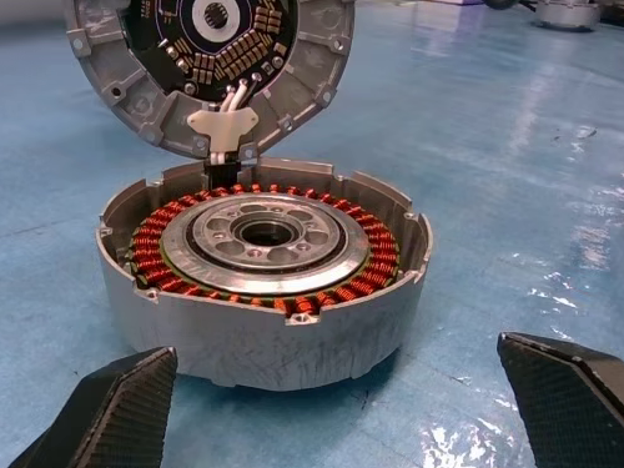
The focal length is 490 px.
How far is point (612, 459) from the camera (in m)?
0.068
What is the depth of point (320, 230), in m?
0.142
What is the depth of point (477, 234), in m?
0.200
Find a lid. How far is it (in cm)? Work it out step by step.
Pixel: (211, 71)
Edge pixels: (86, 75), (340, 75)
Apparent size = 340 − 86 = 254 px
Real size ≈ 8.0 cm
Distance from the camera = focal length × real size / apparent size = 490 × 8.0 / 254 = 15.4 cm
